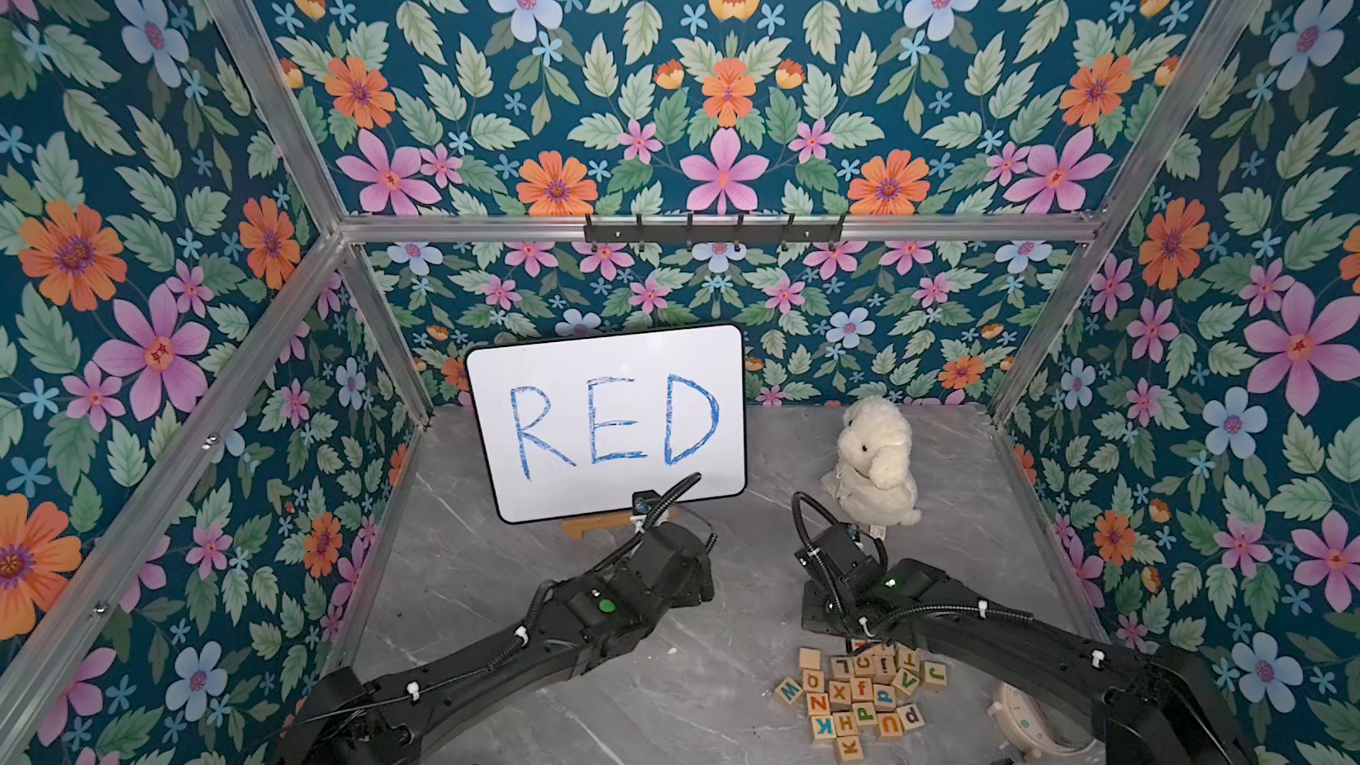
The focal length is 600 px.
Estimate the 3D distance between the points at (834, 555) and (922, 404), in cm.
72.4
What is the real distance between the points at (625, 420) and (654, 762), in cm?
49.2
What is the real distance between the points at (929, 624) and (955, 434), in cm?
73.0
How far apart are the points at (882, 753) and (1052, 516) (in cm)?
58.8
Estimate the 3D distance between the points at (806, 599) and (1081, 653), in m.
0.34
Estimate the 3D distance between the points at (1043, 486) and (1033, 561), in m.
0.20
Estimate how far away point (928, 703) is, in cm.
85.9
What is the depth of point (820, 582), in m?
0.69
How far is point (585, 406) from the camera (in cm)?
93.0
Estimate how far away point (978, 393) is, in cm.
124.5
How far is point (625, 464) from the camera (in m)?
0.98
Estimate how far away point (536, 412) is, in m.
0.92
